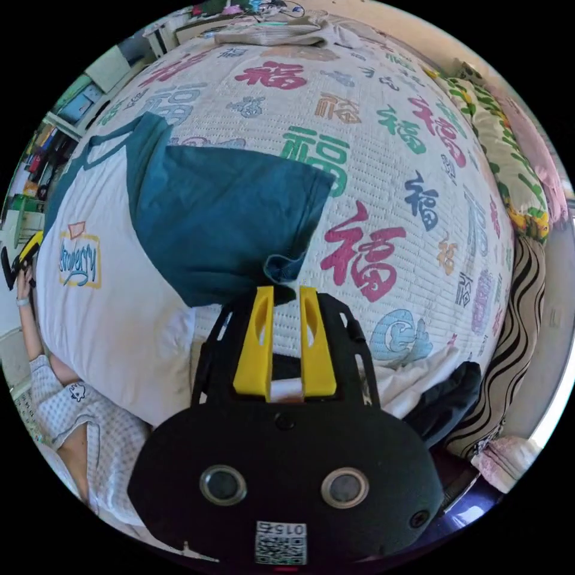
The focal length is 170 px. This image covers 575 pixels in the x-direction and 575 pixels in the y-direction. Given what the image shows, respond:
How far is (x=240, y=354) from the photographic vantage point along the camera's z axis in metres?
0.07

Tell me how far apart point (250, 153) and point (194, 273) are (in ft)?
0.53

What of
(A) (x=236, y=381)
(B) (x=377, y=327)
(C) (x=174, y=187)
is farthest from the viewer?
(B) (x=377, y=327)

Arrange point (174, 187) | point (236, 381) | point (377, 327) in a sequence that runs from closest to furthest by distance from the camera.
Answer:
point (236, 381) < point (174, 187) < point (377, 327)

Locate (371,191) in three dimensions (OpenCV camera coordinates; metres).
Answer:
(0.113, -0.132, 0.186)

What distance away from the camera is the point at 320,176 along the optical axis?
0.18 meters

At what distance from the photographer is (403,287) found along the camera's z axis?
8.35 inches

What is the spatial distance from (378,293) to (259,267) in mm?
159

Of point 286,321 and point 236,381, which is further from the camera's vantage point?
point 286,321

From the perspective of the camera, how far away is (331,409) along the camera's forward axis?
4.7cm

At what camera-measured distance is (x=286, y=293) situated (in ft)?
0.64

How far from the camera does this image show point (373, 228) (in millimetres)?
196

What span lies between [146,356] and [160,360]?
2.8cm

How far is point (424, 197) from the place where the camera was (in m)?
0.19

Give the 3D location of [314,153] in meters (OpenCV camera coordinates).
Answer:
(0.036, -0.175, 0.171)

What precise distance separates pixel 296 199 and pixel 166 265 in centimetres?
17.6

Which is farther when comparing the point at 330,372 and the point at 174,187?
the point at 174,187

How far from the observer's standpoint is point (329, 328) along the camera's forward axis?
0.08m

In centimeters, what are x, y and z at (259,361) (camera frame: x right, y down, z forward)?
(-1.1, 3.0, 6.8)

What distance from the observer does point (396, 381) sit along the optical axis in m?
0.17

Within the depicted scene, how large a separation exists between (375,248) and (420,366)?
0.611ft

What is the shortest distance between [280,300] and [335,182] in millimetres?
162

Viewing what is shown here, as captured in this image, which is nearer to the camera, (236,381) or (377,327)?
(236,381)
